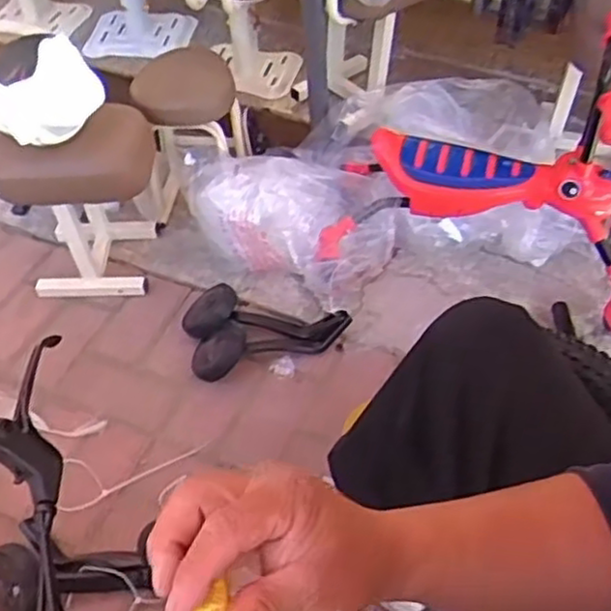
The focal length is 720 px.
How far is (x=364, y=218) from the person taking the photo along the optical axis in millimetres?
1263

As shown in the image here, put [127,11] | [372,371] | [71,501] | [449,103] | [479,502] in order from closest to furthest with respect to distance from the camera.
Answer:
[479,502], [71,501], [372,371], [449,103], [127,11]

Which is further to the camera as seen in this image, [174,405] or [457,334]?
[174,405]

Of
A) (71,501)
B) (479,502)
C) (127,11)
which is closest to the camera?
(479,502)

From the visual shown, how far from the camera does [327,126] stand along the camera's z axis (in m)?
1.470

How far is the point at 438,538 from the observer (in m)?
0.412

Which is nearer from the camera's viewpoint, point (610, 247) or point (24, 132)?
point (24, 132)

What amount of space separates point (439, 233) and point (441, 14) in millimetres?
520

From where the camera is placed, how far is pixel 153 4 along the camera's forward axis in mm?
1824

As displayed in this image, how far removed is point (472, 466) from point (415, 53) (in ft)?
3.915

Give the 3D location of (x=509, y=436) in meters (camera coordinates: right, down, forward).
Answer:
(0.182, 0.117, 0.638)

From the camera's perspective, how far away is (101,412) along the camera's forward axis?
3.827 feet

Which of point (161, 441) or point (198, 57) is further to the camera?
point (198, 57)

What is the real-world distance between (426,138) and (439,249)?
207 millimetres

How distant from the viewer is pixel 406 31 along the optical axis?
1.534m

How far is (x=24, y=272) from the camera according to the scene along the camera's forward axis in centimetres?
142.4

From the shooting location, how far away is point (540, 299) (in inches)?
50.98

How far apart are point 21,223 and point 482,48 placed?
1036 mm

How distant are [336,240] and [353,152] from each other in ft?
0.669

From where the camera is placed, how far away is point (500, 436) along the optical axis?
637mm

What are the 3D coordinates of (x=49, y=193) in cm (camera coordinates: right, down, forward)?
(-40.5, -17.7, 114.7)

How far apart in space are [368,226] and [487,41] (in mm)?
577

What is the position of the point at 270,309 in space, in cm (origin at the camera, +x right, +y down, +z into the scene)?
(-6.5, 0.8, 132.3)
